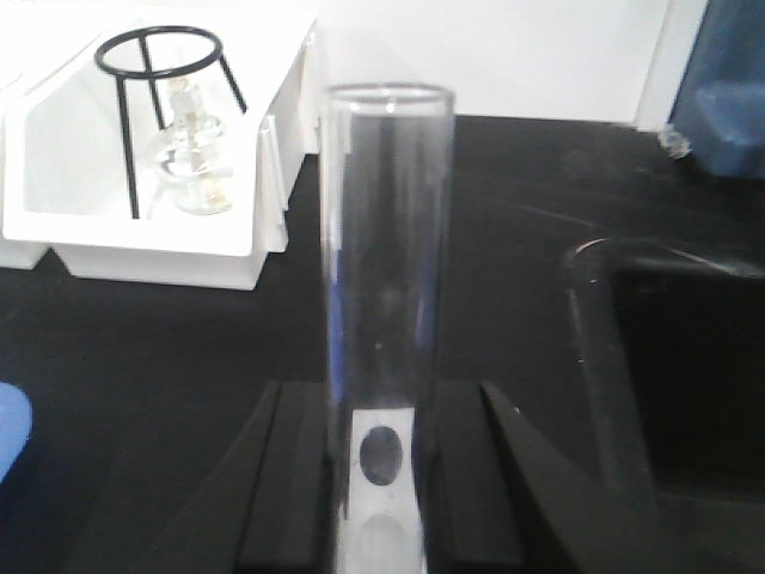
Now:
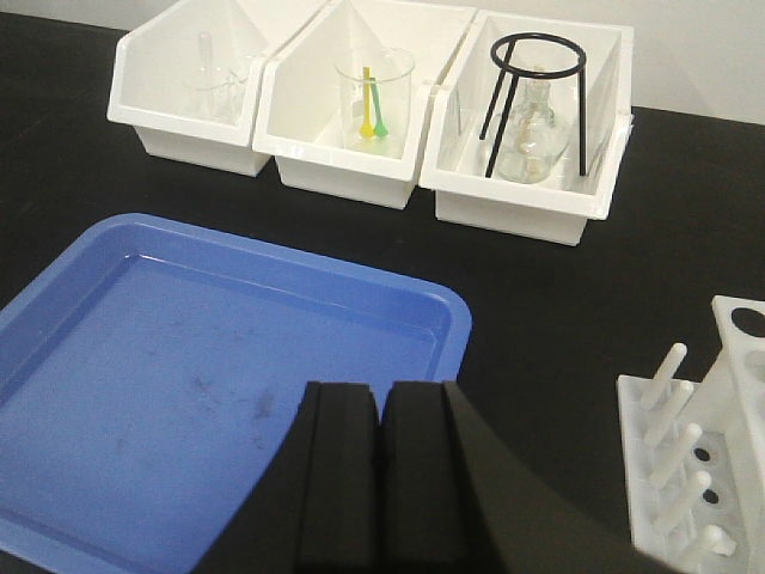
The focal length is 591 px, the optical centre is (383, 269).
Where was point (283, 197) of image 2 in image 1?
out of view
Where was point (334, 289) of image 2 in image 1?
out of view
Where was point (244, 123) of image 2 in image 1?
out of view
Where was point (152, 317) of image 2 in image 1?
out of view
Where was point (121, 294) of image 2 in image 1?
out of view
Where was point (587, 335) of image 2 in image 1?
[239, 422]
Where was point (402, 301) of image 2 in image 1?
out of view
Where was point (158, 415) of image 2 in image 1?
out of view
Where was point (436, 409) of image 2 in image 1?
on the gripper
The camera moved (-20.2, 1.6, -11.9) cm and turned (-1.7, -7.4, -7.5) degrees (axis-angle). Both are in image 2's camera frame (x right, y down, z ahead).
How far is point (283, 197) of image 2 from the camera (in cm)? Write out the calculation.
In image 1: out of view, so can't triangulate
Estimated depth ≈ 57.4 cm
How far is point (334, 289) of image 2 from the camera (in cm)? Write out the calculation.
In image 1: out of view, so can't triangulate
Estimated depth ≈ 46.5 cm
